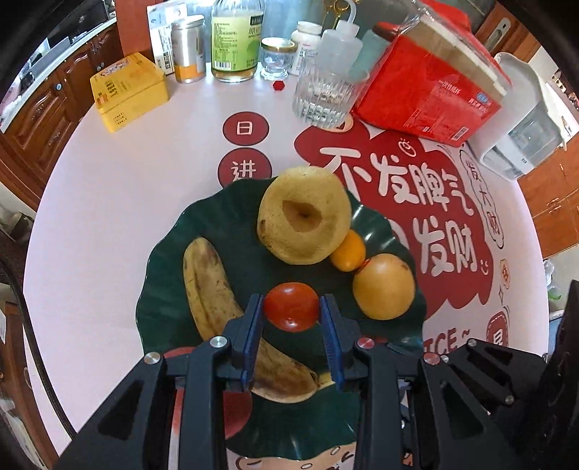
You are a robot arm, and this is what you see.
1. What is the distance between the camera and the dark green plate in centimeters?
17.3 cm
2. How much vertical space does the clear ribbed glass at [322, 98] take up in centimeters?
7.5 cm
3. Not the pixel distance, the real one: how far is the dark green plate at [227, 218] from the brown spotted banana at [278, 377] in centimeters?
12.5 cm
